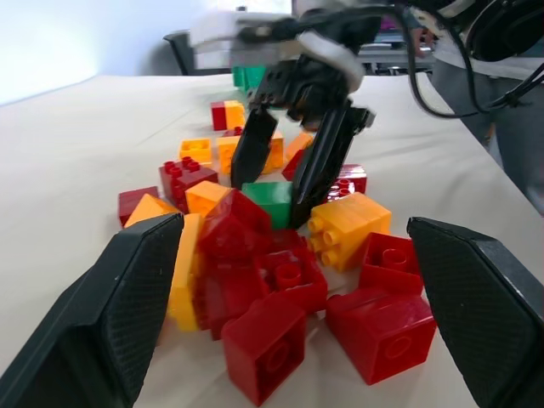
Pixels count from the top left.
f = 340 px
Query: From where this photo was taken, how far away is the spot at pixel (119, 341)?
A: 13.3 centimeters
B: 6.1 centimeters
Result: B
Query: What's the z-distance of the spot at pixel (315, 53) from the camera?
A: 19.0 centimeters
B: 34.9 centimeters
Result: A
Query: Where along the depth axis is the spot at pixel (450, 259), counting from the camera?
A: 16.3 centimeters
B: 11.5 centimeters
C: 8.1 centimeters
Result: C
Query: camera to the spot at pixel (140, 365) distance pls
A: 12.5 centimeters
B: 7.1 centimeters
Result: B
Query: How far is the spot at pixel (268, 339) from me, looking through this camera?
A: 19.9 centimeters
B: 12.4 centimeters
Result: B
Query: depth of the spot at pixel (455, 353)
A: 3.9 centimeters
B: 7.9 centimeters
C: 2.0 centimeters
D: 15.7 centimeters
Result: B
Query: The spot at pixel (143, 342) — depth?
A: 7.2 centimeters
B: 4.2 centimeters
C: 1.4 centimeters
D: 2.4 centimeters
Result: A
